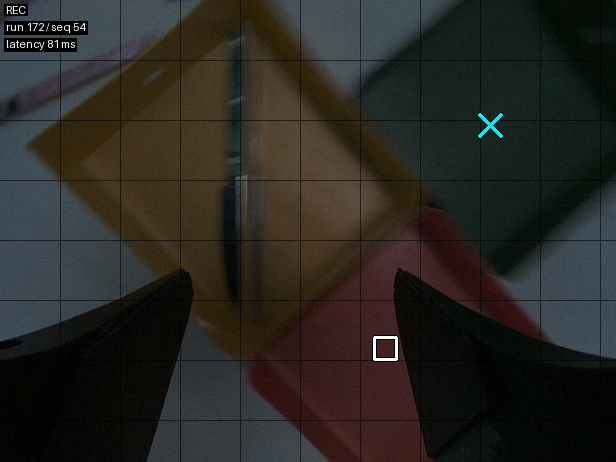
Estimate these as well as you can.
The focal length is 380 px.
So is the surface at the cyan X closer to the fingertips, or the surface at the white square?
The surface at the white square
